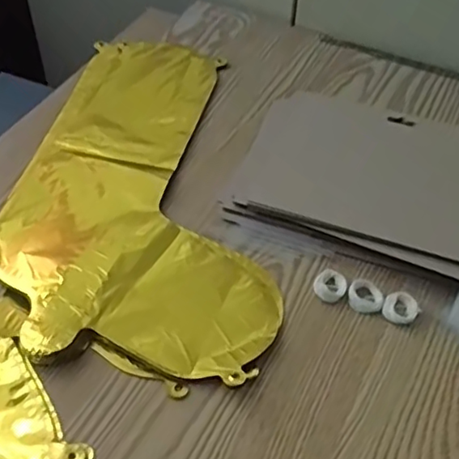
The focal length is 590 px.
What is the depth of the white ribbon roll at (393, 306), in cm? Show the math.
Edge pixels: (381, 308), (420, 308)
Physical size ≈ 2.8 cm
Size in the image = 420 − 381 = 39 px
Depth = focal length × physical size ÷ size in the image = 590 × 2.8 ÷ 39 = 42.4 cm
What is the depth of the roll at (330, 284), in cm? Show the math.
Edge pixels: (312, 286), (348, 286)
Physical size ≈ 2.7 cm
Size in the image = 348 − 312 = 36 px
Depth = focal length × physical size ÷ size in the image = 590 × 2.7 ÷ 36 = 44.2 cm
